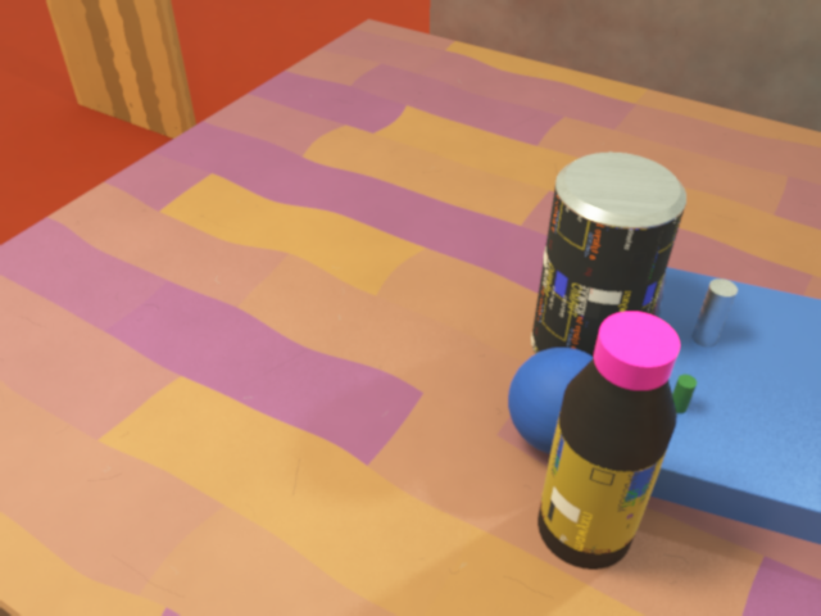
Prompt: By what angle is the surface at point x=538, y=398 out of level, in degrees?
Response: 50°

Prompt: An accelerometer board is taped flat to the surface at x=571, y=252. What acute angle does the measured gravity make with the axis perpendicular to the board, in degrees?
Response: 90°

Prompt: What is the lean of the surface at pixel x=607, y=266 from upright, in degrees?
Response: 0°

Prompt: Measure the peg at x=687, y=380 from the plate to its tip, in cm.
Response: 2.1 centimetres

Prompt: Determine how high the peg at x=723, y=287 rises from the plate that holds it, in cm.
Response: 3.9 centimetres

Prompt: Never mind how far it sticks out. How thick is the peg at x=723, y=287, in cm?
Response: 1.5 centimetres

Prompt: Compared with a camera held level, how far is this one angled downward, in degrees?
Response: 43°

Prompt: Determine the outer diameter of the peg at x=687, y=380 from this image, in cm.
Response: 1.0 centimetres

